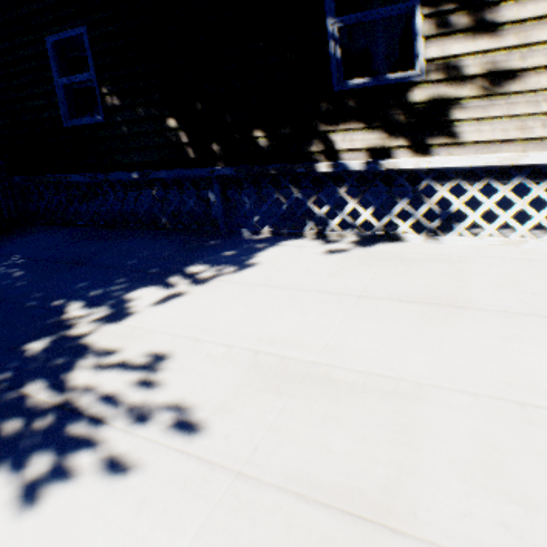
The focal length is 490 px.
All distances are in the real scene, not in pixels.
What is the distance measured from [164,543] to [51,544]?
0.63 m

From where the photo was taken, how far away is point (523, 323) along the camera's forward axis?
14.9 ft

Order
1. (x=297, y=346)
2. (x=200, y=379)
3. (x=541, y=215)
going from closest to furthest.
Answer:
(x=200, y=379), (x=297, y=346), (x=541, y=215)

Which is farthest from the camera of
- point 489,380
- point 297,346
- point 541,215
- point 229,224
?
point 229,224

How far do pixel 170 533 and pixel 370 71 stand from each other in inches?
588

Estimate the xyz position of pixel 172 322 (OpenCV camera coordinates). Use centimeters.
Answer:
(-106, 48, 510)

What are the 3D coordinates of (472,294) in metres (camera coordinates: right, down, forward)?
(1.79, 0.14, 5.10)

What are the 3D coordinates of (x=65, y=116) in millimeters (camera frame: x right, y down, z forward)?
(-3733, -2801, 8107)

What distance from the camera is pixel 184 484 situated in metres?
3.17

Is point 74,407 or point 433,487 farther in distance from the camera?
point 74,407

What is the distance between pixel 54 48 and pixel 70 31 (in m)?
0.64

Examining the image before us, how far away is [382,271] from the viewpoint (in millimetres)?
5786

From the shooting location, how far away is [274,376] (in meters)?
4.12

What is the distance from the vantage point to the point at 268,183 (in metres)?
7.04

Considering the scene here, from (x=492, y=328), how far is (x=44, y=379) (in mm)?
3799

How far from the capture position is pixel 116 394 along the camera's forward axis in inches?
159

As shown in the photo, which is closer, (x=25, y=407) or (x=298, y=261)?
(x=25, y=407)

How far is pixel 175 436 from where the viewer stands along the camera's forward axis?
3.56 meters

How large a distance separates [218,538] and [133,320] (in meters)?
2.79

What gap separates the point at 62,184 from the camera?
29.1 ft

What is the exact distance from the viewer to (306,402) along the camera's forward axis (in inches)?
150

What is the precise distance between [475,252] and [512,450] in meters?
3.11
